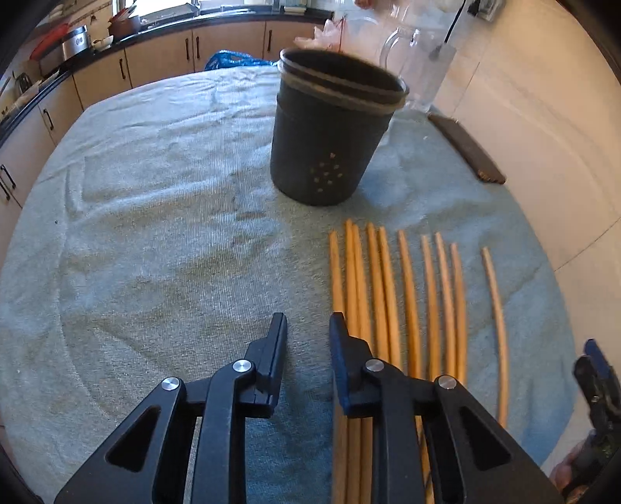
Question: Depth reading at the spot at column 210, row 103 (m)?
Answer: 0.242 m

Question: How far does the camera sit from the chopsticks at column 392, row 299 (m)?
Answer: 0.147 m

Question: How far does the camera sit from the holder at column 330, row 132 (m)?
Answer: 0.121 m

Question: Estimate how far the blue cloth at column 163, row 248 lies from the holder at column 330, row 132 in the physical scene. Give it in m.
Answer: 0.130 m

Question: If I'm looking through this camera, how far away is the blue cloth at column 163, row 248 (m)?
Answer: 0.142 m

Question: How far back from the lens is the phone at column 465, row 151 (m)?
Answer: 0.278 m

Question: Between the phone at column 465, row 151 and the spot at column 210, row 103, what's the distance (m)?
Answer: 0.370 m

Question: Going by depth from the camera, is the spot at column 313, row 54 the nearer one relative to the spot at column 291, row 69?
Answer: No

